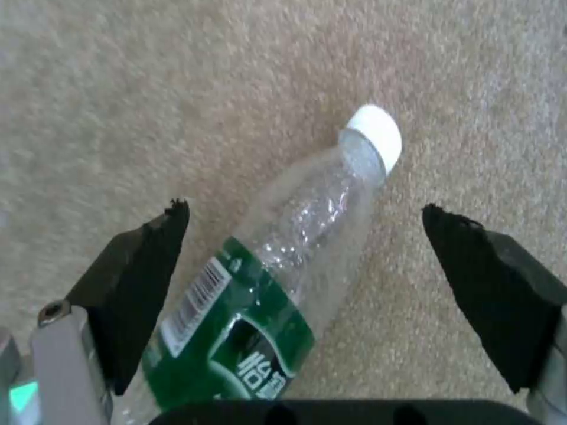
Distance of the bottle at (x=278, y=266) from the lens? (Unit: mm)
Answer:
126
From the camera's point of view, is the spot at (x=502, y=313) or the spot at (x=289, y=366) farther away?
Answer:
spot at (x=289, y=366)
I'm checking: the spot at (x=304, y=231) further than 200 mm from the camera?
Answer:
nope
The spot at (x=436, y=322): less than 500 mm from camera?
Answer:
yep
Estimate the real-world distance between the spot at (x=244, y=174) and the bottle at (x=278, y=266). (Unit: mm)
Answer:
68
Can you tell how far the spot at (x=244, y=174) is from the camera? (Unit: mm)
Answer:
179
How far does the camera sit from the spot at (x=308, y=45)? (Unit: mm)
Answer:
192
